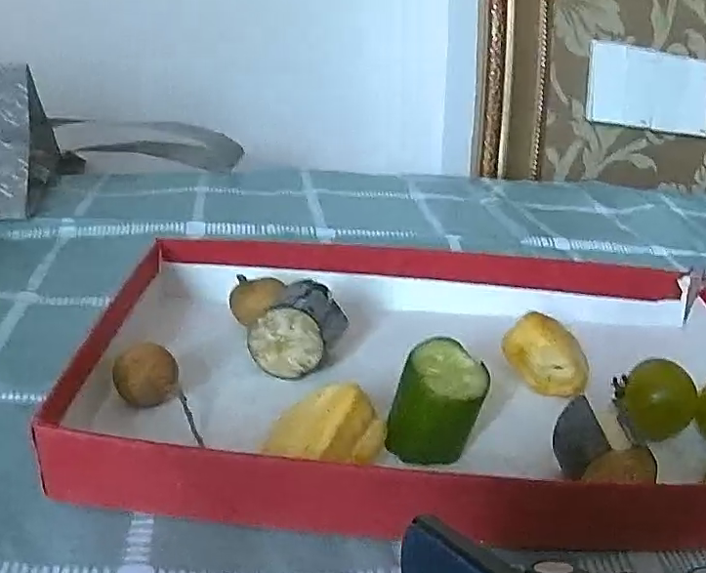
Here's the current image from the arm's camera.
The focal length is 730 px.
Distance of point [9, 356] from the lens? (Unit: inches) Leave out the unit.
12.9

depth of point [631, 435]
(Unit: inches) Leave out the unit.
12.0

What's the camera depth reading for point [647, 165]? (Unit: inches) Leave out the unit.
31.7

